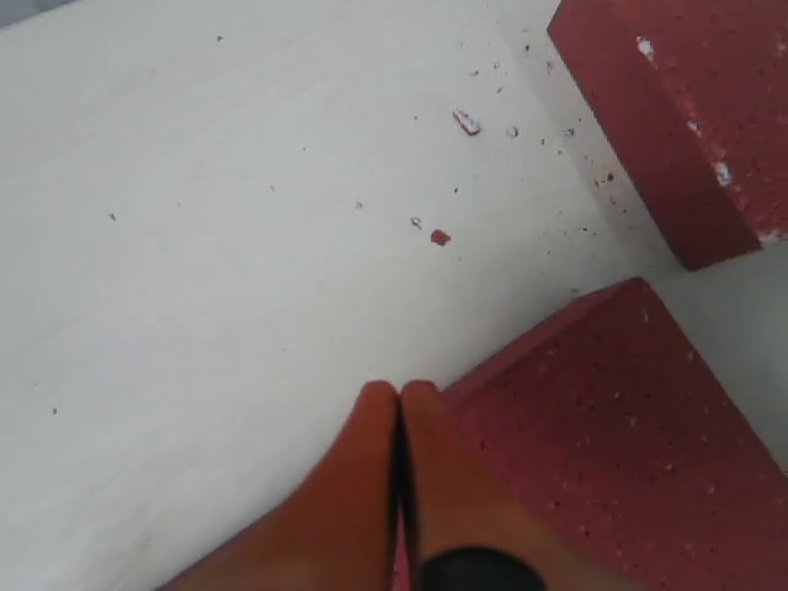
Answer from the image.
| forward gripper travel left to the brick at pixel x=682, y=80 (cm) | 11.6 |
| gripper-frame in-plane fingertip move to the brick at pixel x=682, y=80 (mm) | right 97; up 59 |
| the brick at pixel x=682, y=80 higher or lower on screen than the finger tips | higher |
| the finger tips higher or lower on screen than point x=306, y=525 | higher |
